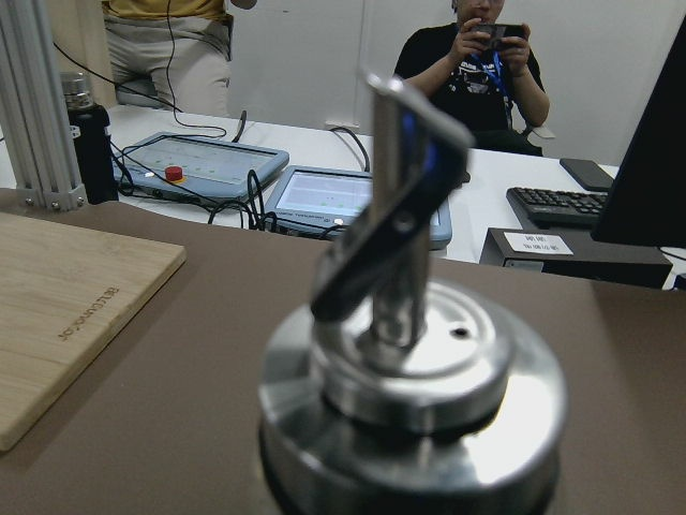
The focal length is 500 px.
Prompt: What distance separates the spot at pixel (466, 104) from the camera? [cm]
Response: 169.3cm

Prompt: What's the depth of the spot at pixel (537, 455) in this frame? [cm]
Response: 18.7cm

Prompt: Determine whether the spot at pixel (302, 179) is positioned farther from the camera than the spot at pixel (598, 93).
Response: no

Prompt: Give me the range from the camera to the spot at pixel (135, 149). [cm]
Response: 94.5cm

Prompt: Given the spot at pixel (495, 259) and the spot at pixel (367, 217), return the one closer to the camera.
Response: the spot at pixel (367, 217)

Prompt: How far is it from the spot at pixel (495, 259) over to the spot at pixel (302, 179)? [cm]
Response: 37.7cm

